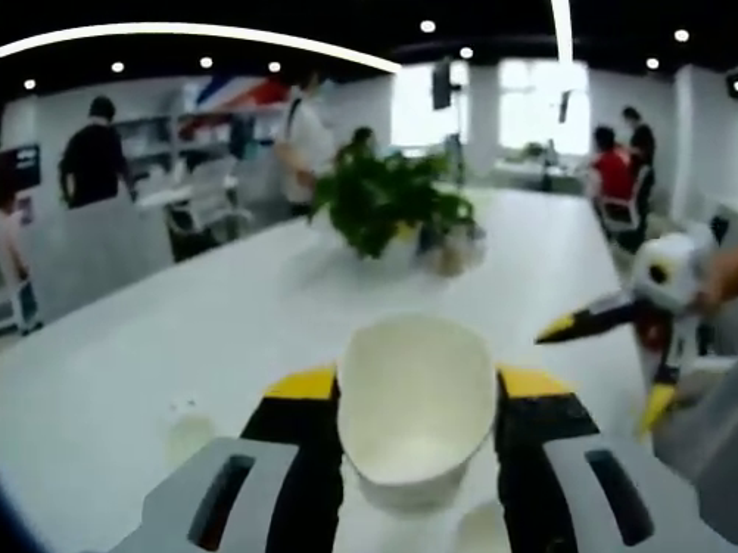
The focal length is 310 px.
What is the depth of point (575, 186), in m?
2.816
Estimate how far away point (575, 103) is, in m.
4.343
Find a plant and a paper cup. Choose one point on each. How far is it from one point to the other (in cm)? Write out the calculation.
Plant: at (379, 198), depth ~ 62.4 cm
Paper cup: at (414, 373), depth ~ 10.8 cm
Gap across the image ~ 13.8 cm
Depth gap = 62.4 - 10.8 = 51.6 cm
Straight-line distance = sqrt(gap across the image**2 + depth gap**2) = sqrt(13.8**2 + 51.6**2) = 53.4 cm
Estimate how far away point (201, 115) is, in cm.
405.6
